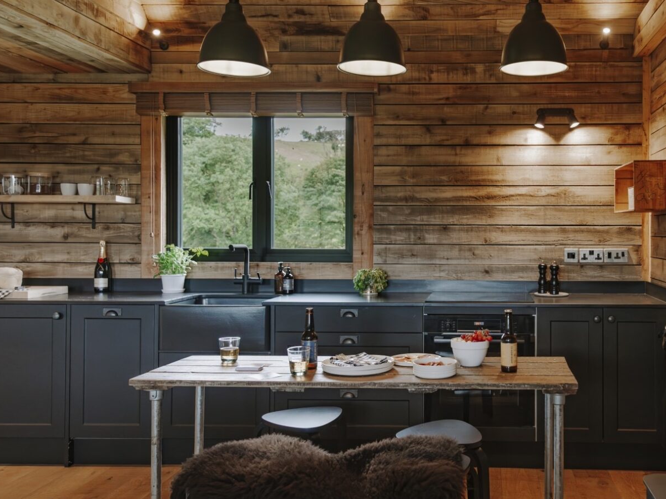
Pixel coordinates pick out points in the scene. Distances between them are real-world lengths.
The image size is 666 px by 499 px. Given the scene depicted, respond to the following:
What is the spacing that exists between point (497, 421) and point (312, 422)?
133cm

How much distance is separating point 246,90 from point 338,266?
1361 mm

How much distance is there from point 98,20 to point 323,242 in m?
1.97

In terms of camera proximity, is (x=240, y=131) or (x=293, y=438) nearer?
(x=293, y=438)

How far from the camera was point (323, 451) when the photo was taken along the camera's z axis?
149 cm

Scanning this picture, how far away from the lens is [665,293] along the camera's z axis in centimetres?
345

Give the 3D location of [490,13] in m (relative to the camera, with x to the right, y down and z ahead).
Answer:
(1.06, -1.59, 4.04)

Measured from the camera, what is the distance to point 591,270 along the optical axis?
3.98m

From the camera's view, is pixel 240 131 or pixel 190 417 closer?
pixel 190 417

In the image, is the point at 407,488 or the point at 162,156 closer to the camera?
the point at 407,488

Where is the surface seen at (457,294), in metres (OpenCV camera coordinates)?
(0.82, 0.30, 3.96)

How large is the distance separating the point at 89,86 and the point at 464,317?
3011 millimetres

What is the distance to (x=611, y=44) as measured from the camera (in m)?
3.95

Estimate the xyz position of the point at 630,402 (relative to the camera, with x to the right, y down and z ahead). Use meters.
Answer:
(1.70, 0.88, 3.39)

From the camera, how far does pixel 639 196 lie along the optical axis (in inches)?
129

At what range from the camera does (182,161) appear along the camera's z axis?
4487 mm

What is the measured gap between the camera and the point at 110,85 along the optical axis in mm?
4359

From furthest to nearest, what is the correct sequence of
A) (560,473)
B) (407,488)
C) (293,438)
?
(560,473) → (293,438) → (407,488)

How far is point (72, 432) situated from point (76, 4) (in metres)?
2.47

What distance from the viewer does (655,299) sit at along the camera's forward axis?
3569 millimetres

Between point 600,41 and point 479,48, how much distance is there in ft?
2.59

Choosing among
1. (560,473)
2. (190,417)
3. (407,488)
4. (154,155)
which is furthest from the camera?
(154,155)

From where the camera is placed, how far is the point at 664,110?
3.52m
